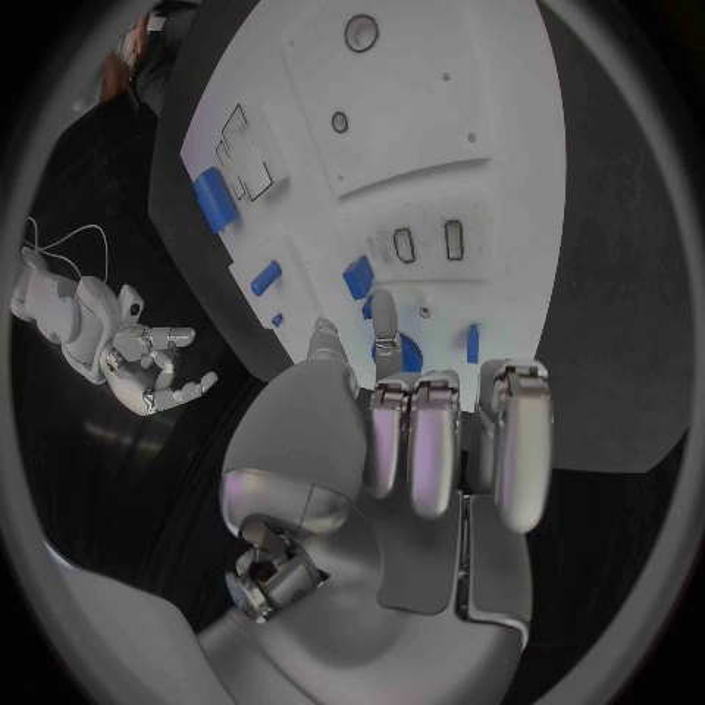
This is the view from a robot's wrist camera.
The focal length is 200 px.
Between the spot at pixel <294, 196> and the spot at pixel <356, 132>, what's closest to the camera?
a. the spot at pixel <356, 132>
b. the spot at pixel <294, 196>
a. the spot at pixel <356, 132>

Between the spot at pixel <514, 250> and the spot at pixel <219, 317>, what's closest to the camera?
a. the spot at pixel <514, 250>
b. the spot at pixel <219, 317>
a. the spot at pixel <514, 250>

Between the spot at pixel <225, 260> and the spot at pixel <266, 141>, what's closest to the camera?
a. the spot at pixel <266, 141>
b. the spot at pixel <225, 260>
a. the spot at pixel <266, 141>

